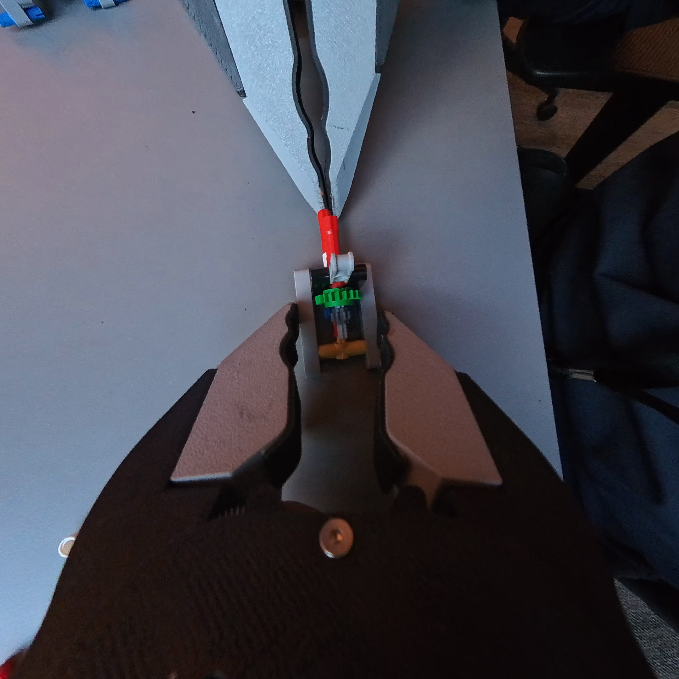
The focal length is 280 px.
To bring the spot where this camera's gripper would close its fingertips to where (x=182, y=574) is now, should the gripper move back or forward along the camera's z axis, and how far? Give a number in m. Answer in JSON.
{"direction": "back", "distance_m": 0.107}

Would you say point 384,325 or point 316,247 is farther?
point 316,247

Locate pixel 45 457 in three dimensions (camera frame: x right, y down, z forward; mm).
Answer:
(-132, 53, 128)

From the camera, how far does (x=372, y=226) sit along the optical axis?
167 mm

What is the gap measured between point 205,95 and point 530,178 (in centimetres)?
27.6

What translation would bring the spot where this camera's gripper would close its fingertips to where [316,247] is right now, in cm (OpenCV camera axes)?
(-1.3, -3.7, 0.9)

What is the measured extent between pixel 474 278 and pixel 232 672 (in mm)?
178

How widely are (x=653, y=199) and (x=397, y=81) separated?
179mm

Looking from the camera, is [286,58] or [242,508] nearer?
[242,508]

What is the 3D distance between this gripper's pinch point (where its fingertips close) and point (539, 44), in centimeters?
31.4

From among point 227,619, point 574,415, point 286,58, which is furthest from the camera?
point 574,415

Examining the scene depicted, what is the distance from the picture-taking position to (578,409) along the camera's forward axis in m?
0.191

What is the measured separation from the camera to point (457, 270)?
0.167 m

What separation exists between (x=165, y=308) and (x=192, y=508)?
0.118 meters

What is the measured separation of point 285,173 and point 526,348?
0.564 ft

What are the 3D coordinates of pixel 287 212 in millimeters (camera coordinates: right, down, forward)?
(-30, -73, 164)

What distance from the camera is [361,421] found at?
145 mm

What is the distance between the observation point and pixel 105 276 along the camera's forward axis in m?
0.147

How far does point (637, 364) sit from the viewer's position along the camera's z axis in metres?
0.152

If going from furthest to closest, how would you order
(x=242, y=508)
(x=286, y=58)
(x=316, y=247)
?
(x=316, y=247) → (x=286, y=58) → (x=242, y=508)

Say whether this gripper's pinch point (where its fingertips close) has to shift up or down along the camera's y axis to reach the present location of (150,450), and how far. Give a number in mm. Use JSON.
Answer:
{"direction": "down", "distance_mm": 42}

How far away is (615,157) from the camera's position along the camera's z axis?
3.530 feet

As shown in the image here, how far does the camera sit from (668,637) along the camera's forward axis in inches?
31.81

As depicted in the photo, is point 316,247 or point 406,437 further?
point 316,247

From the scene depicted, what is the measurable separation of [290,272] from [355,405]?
7.9 cm

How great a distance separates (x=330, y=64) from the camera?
11.4cm

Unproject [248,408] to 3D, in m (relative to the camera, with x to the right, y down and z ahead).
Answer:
(-0.025, 0.019, 0.080)
